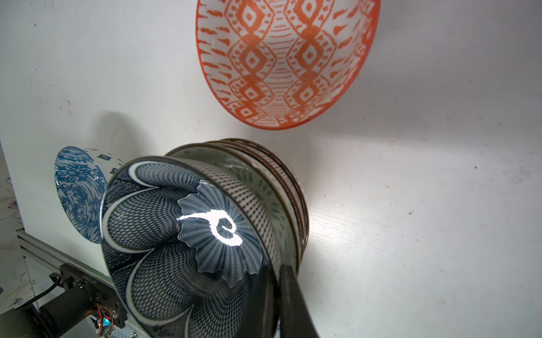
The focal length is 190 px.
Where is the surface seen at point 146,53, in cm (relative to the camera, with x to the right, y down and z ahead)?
(-14.6, -12.4, 22.0)

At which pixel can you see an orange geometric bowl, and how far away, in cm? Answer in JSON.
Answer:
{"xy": [287, 61], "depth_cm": 16.2}

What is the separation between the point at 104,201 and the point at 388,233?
8.30 inches

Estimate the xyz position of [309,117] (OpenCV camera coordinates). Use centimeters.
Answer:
(2.4, -2.9, 11.8)

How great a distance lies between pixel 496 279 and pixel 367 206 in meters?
0.105

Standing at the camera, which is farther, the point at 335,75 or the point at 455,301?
the point at 455,301

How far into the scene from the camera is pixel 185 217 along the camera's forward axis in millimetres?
140

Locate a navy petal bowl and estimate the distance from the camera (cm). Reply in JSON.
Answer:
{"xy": [176, 234], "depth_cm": 13.9}

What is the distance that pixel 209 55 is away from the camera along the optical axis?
0.140m

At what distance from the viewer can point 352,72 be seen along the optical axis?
0.106 m

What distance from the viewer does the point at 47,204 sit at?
15.16 inches

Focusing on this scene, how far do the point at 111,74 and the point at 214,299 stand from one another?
11.28 inches

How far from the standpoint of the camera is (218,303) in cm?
12.5

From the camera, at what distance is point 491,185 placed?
0.450 feet

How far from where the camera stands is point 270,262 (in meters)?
0.076

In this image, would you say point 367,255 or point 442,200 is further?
point 367,255

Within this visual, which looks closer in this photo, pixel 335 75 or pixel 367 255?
pixel 335 75

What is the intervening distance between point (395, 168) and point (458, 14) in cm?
10.2

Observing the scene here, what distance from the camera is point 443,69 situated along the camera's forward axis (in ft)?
0.438
